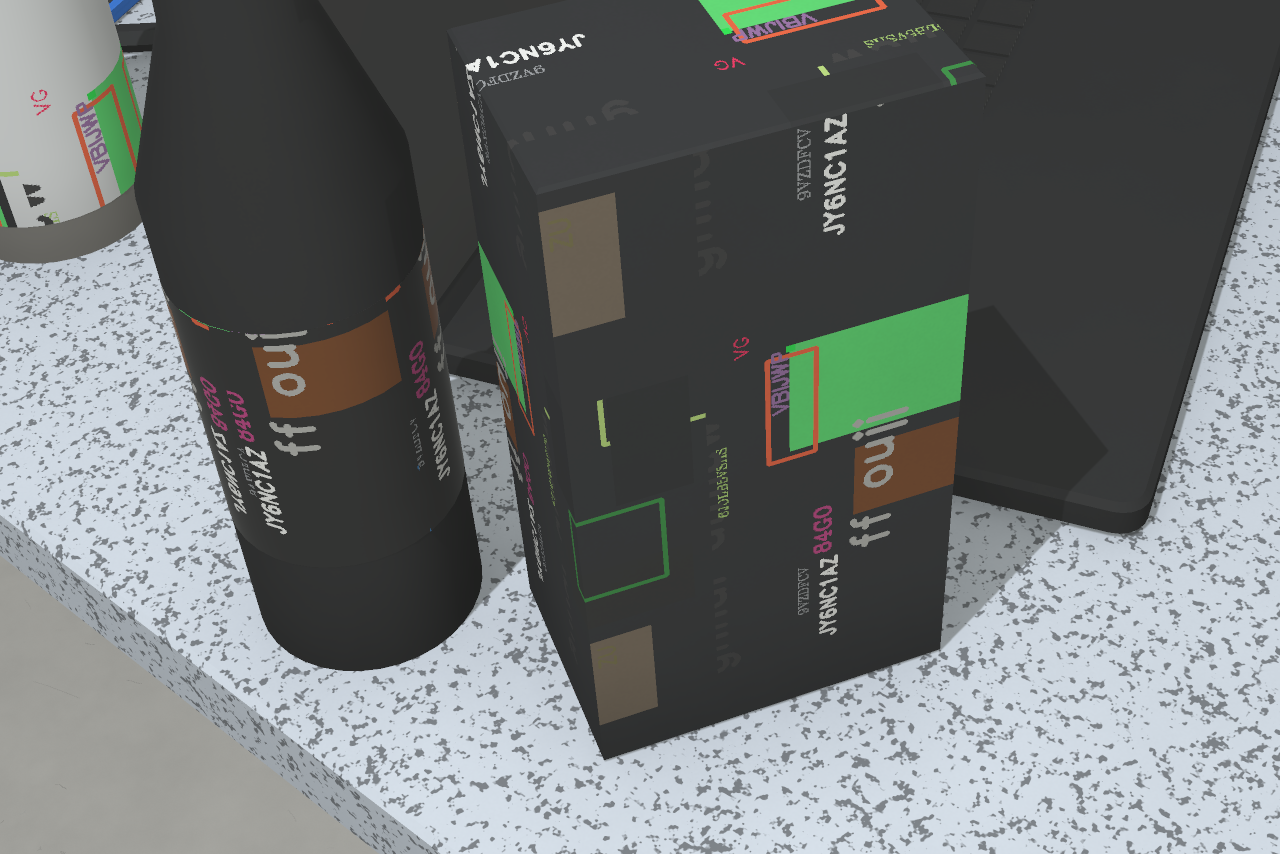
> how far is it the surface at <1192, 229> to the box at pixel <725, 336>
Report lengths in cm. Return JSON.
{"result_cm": 25.0}
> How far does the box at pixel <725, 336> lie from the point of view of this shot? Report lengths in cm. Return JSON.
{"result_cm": 38.2}
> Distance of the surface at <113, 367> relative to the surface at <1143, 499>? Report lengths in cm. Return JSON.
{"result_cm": 30.7}
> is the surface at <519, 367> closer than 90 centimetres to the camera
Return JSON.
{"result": true}
